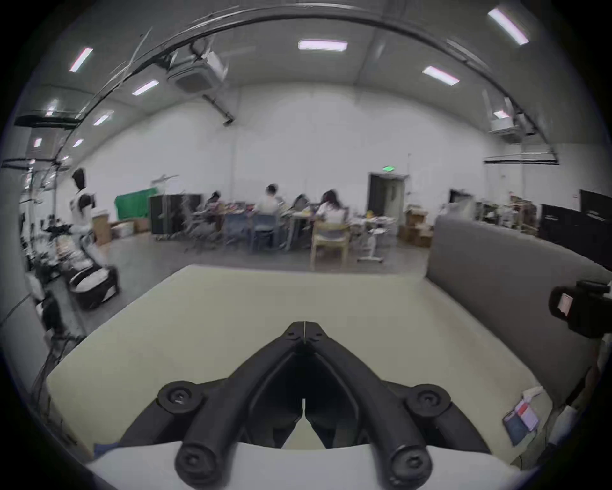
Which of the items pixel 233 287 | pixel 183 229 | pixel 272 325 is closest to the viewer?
pixel 272 325

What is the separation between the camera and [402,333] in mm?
670

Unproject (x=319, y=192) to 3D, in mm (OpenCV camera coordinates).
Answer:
(439, -1737, 5764)

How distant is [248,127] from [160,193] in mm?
4513

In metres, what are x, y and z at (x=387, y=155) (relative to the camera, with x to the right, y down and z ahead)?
(2.819, -3.147, 5.412)

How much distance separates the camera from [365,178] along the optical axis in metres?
5.629

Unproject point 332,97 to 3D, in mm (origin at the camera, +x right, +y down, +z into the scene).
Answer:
(910, -5169, 4893)

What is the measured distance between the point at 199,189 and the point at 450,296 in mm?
7248

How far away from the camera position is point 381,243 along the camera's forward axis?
16.027 feet

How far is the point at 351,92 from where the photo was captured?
480.9 cm

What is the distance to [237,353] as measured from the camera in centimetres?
55.7

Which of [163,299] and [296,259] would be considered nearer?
[163,299]

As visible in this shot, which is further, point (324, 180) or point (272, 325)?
point (324, 180)

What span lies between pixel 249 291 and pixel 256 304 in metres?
0.160

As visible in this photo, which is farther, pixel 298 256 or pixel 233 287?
pixel 298 256

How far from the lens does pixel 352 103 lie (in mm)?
4933

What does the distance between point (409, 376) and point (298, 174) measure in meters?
5.897

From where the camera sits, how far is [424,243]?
4.709 meters

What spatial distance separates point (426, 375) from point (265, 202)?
304.9 centimetres

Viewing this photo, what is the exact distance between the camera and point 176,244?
3.887 metres

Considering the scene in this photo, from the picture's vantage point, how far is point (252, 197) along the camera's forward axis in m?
5.807

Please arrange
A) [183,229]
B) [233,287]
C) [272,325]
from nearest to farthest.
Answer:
[272,325] → [233,287] → [183,229]

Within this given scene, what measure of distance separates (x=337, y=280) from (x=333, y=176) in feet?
16.769
